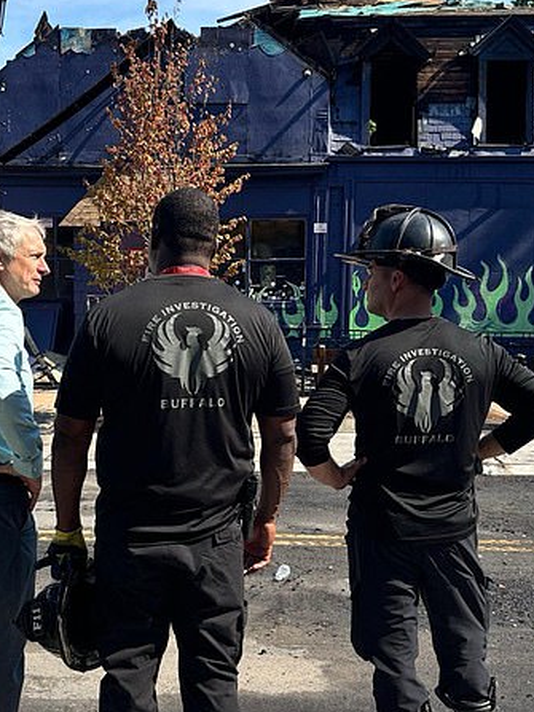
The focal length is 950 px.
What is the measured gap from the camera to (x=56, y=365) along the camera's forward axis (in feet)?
59.3

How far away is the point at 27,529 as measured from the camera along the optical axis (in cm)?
322

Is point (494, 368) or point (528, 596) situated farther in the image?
point (528, 596)

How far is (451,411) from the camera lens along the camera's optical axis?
3381 mm

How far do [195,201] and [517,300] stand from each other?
19.2m

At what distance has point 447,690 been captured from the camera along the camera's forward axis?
3.41m

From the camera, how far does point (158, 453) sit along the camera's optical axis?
9.49 ft

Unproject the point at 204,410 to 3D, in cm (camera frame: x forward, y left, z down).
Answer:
(292, 19, 17)

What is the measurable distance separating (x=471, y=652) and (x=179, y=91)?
1671 cm

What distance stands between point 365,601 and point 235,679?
60cm

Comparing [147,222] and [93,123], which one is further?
[93,123]

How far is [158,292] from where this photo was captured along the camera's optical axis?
295 centimetres

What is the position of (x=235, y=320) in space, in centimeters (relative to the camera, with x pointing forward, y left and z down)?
(298, 10, -11)

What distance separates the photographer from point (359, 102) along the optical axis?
21471mm

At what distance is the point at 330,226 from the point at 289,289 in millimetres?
1637

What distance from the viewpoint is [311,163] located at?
2090 centimetres

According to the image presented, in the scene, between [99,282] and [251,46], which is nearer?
[99,282]

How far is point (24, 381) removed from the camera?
3137 millimetres

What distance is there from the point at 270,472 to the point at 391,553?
0.54m

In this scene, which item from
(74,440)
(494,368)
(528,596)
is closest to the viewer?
(74,440)

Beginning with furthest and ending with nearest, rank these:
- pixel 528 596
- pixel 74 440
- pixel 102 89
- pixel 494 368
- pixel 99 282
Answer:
pixel 102 89
pixel 99 282
pixel 528 596
pixel 494 368
pixel 74 440

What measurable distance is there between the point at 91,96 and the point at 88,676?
58.6 feet

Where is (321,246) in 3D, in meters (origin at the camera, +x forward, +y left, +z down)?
(21.37, -1.19, -2.43)
